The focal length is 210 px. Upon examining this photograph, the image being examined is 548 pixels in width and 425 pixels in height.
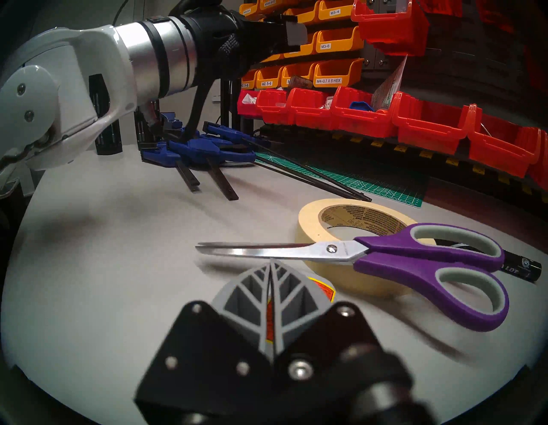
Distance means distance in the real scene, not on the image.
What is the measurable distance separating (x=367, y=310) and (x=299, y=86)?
0.45 metres

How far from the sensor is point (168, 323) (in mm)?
107

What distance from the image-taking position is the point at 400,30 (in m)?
0.26

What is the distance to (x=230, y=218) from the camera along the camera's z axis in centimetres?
22.0

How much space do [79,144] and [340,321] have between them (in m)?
0.20

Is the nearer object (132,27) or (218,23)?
(132,27)

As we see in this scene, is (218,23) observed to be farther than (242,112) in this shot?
No

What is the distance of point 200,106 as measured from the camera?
7.03 inches

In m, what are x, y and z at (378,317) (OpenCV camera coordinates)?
(0.065, 0.065, 0.117)

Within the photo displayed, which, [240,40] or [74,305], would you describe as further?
[240,40]

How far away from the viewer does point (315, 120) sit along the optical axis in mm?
384

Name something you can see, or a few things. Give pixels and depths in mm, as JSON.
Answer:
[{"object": "purple-handled scissors", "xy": [415, 261], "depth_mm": 110}, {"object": "cream tape roll", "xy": [314, 225], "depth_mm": 168}]

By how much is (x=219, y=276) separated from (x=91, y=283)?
0.09 m

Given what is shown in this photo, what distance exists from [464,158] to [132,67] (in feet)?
1.99

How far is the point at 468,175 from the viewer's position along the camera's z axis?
15.76 inches

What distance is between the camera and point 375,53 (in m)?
0.41

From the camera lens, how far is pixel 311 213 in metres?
0.19

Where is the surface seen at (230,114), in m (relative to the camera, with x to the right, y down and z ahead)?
(-0.125, -0.303, 0.639)
